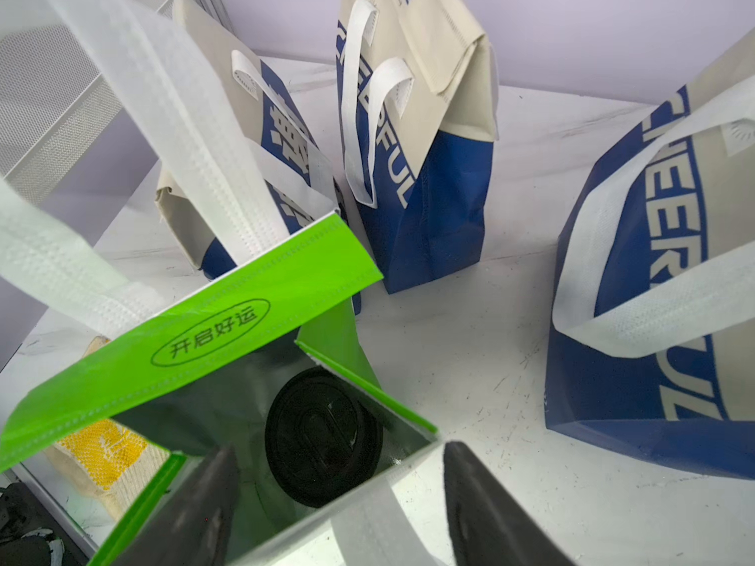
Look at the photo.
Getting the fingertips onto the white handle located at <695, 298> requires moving 15.9 centimeters to the right, 1.1 centimeters up and 6.7 centimeters forward.
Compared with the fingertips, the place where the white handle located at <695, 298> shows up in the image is higher.
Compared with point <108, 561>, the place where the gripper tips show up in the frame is higher.
